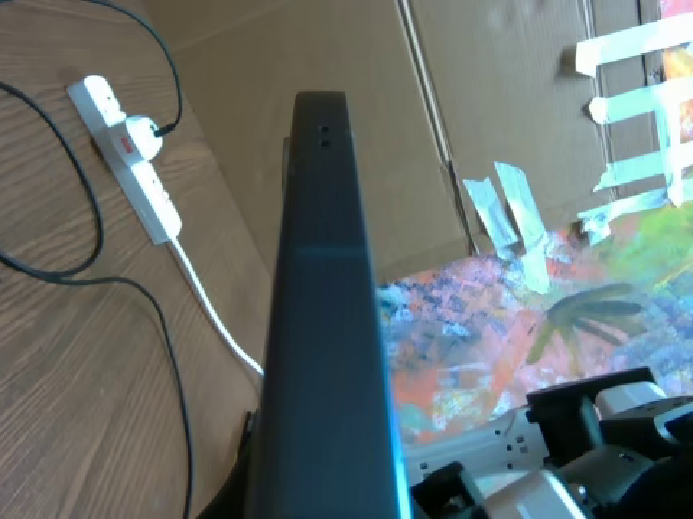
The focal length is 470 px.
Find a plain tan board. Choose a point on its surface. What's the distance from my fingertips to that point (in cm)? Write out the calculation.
Where the fingertips would meet: pixel (318, 425), depth ~ 9.5 cm
Plain tan board: pixel (513, 103), depth ~ 91.0 cm
Forward = object depth - fingertip depth = 91.0 - 9.5 = 81.5 cm
Right of the fingertips ~ 37.1 cm
Down from the fingertips ~ -34.0 cm
Distance = sqrt(forward**2 + right**2 + down**2) = sqrt(81.5**2 + 37.1**2 + (-34.0)**2) = 95.8 cm
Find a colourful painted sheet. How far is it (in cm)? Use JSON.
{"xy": [663, 302], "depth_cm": 108.7}
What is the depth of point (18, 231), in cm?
38.1
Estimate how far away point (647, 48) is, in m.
0.869
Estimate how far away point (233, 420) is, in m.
0.645
